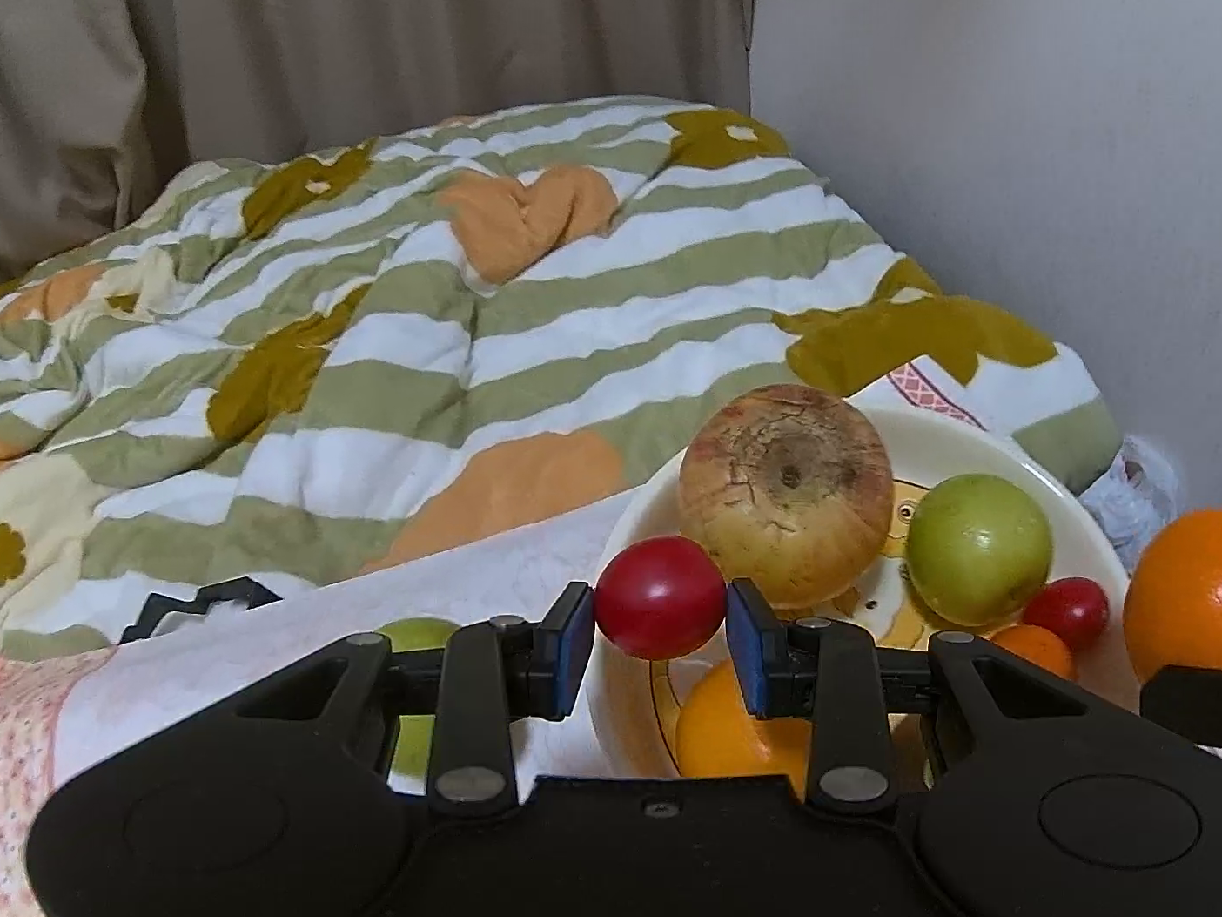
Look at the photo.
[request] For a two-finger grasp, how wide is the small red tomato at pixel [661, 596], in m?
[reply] 0.031 m
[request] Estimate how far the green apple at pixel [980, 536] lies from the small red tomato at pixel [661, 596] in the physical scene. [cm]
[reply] 11.6 cm
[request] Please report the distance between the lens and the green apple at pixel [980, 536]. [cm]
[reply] 19.7 cm
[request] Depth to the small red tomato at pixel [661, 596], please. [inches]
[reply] 5.9 in
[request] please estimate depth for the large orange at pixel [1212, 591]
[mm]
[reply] 105 mm
